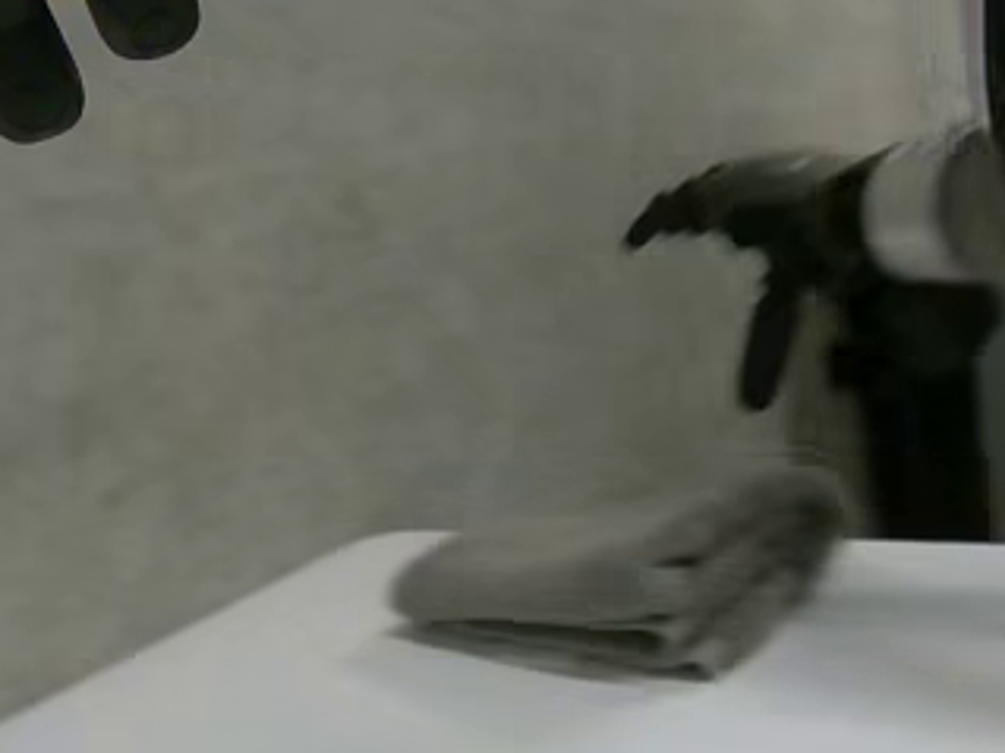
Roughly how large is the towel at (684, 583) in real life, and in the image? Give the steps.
True size ≈ 22.9 cm
Opposite edges: (445, 636), (826, 552)
Apparent size = sqrt((826 - 445)^2 + (636 - 552)^2) = 390 px
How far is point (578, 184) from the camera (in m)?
1.317
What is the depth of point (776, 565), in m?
0.686
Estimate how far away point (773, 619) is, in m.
0.677
